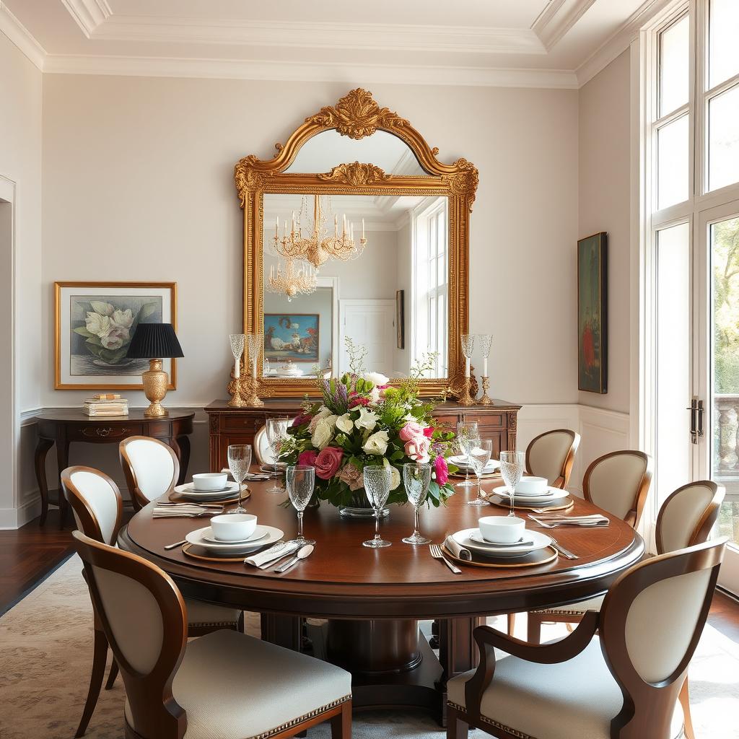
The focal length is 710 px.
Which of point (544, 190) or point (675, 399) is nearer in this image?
point (675, 399)

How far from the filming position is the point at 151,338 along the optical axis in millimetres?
4766

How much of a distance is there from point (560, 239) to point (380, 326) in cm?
157

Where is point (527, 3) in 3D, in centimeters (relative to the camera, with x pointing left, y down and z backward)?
(-101, -233, -451)

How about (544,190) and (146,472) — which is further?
(544,190)

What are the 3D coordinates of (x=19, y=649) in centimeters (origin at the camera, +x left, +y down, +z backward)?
(146, 117, -295)

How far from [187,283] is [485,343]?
2235 mm

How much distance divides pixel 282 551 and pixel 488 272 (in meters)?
3.95

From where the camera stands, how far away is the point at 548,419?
17.8 feet

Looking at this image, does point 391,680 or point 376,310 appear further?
point 376,310

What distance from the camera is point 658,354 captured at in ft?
14.5

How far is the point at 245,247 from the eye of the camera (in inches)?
203

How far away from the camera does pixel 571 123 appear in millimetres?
5449

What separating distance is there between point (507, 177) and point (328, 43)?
1645 mm

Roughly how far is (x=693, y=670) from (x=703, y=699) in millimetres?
239

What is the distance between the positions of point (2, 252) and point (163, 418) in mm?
1541

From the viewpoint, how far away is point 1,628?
317 cm

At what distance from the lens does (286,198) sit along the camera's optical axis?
5.19m

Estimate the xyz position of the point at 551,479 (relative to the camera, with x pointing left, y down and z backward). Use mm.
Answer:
(-892, 541, -3475)

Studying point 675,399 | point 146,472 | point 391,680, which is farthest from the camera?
point 675,399

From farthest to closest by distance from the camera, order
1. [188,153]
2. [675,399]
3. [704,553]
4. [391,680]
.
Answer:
1. [188,153]
2. [675,399]
3. [391,680]
4. [704,553]

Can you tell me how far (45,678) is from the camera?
2.69 m

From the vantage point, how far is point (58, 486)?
16.9 ft
